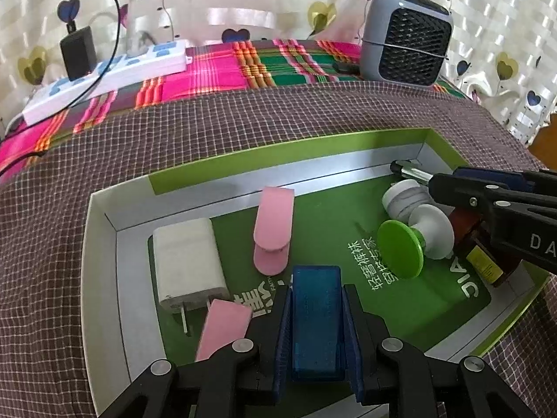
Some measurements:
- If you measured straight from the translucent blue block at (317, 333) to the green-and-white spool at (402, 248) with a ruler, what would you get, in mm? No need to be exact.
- about 61 mm
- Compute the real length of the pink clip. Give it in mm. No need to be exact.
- about 47 mm
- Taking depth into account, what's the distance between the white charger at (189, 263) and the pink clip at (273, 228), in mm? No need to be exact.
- about 43 mm
